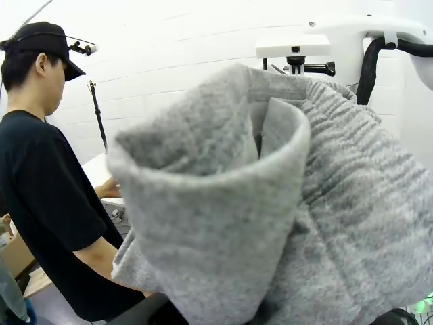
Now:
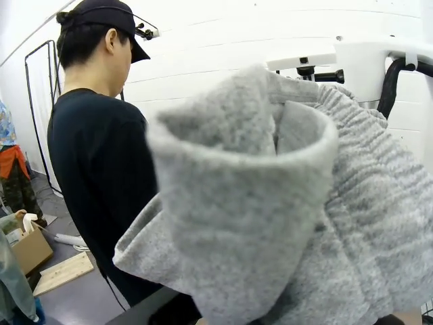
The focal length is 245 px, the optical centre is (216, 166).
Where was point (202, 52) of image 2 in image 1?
[170, 47]
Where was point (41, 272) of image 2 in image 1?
[30, 274]
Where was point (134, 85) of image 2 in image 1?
[107, 84]
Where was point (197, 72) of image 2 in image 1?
[166, 67]
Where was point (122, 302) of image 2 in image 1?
hidden
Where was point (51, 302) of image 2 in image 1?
[41, 302]
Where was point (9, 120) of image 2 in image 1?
out of view
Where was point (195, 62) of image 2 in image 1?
[164, 58]
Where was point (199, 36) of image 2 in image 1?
[166, 32]
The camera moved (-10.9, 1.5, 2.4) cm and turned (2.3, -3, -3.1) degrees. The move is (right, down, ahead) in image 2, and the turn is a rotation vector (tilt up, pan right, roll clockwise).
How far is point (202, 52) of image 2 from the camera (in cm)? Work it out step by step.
Match in image 1: (170, 47)
Lens distortion: too large to triangulate
Depth ~ 178.1 cm
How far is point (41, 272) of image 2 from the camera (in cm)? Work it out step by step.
Match in image 1: (30, 274)
Lens distortion: too large to triangulate
Depth ~ 173.1 cm
